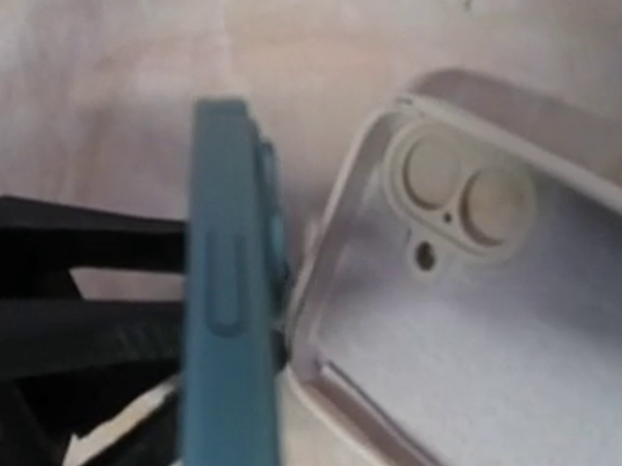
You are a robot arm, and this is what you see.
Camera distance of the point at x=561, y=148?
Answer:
Depth: 0.187 metres.
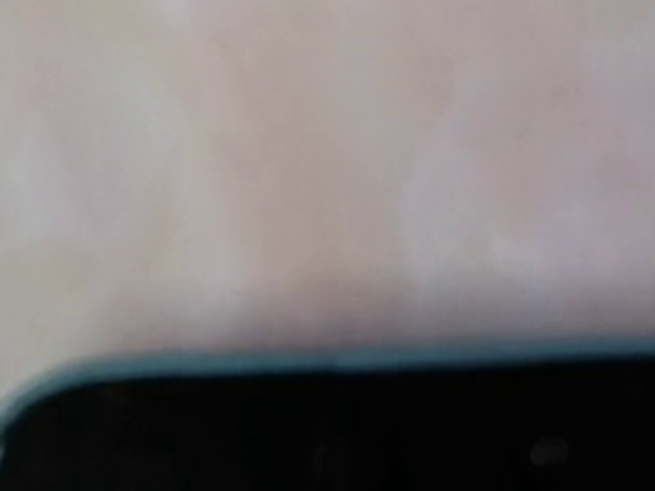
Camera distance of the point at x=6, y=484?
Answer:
Depth: 0.092 metres.
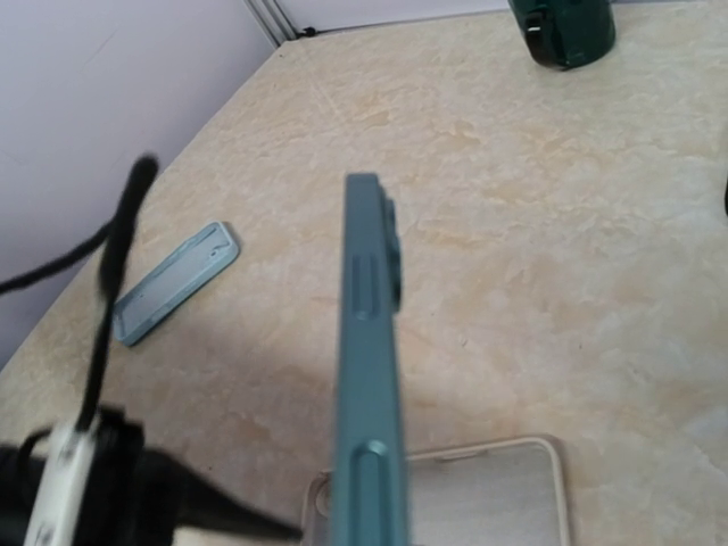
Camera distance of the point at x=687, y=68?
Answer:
Depth: 0.423 metres.
